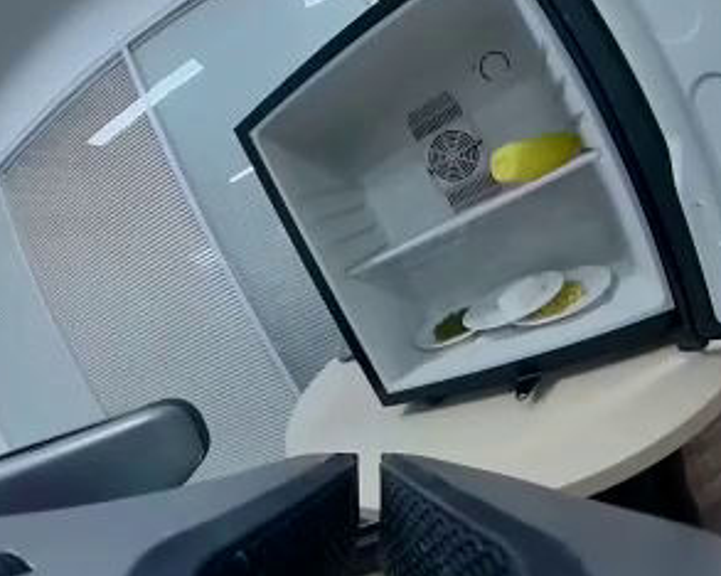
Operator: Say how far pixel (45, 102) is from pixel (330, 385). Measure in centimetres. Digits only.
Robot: 217.6
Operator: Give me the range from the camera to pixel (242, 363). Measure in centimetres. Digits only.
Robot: 166.6
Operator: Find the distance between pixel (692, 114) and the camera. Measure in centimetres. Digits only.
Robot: 20.6
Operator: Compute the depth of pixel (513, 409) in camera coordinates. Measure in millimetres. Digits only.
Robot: 408
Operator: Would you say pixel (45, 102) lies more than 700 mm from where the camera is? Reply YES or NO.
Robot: YES
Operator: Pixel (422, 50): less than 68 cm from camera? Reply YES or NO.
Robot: YES
